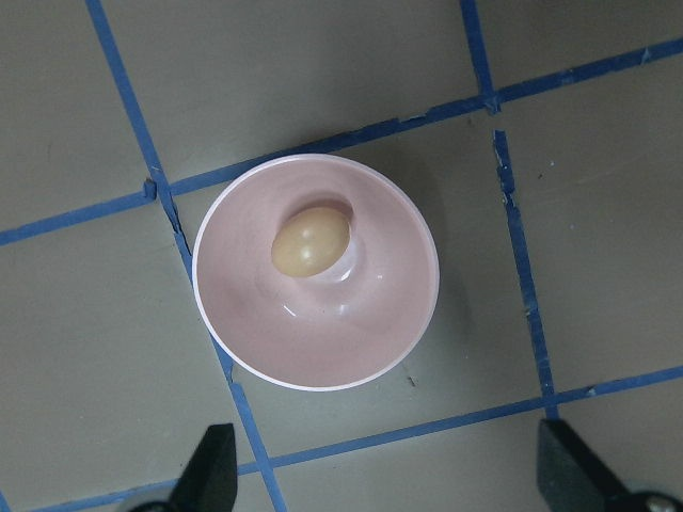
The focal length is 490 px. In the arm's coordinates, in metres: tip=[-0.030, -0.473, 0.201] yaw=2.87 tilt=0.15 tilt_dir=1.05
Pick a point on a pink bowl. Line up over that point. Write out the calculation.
Pink bowl: at (328, 331)
Going straight down, the gripper lands at: (372, 267)
Error right in the picture ≈ -0.032 m
Error up in the picture ≈ -0.045 m
Picture right, in the arm's axes = (cos(yaw), sin(yaw)) = (cos(2.87), sin(2.87)) = (-0.963, 0.268)
Picture up, in the arm's axes = (-sin(yaw), cos(yaw)) = (-0.268, -0.963)
Move = error right × picture right + error up × picture up = -0.032 × (-0.963, 0.268) + (-0.045) × (-0.268, -0.963) = (0.043, 0.035) m
New position = tip + move = (-0.030, -0.473) + (0.043, 0.035) = (0.013, -0.438) m
Distance to move = √(0.043² + 0.035²) = 0.055 m
Lined up already (within 0.02 m)? 0.055 ≥ 0.02, so no
